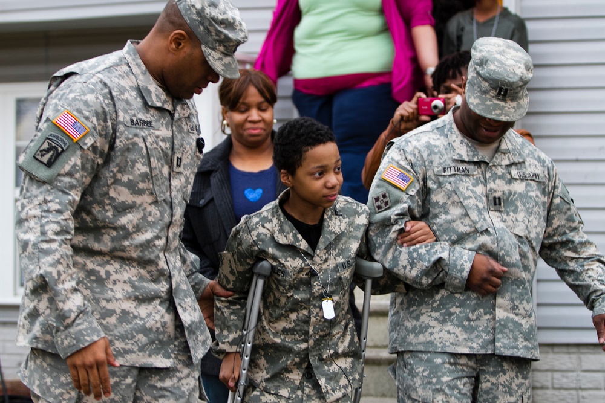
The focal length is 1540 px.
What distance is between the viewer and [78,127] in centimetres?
490

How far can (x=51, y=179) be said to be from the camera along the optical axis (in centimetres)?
476

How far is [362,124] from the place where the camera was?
999cm

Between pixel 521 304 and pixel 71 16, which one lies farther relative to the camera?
pixel 71 16

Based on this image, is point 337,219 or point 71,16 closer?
point 337,219

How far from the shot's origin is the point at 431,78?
9.34m

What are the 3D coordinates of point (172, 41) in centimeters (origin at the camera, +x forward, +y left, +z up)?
(532, 45, 55)

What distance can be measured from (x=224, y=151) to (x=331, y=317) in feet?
7.27

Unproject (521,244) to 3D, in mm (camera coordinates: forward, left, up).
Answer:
(6382, -910, -178)

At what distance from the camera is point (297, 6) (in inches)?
419

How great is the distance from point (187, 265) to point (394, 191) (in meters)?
0.94

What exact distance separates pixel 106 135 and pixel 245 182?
110 inches

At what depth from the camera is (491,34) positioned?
993cm

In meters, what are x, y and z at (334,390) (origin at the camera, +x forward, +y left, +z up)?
(6.18, -0.13, -0.76)

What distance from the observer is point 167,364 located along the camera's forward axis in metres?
5.38

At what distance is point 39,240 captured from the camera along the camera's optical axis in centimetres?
466

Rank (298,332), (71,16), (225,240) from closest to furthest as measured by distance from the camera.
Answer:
(298,332) → (225,240) → (71,16)

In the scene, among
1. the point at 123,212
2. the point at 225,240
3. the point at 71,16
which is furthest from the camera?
the point at 71,16

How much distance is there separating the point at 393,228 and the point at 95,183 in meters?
1.65

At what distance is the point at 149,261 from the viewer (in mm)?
5370

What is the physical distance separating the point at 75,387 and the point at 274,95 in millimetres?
3611

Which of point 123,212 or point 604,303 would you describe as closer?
point 123,212

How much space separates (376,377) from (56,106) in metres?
4.95
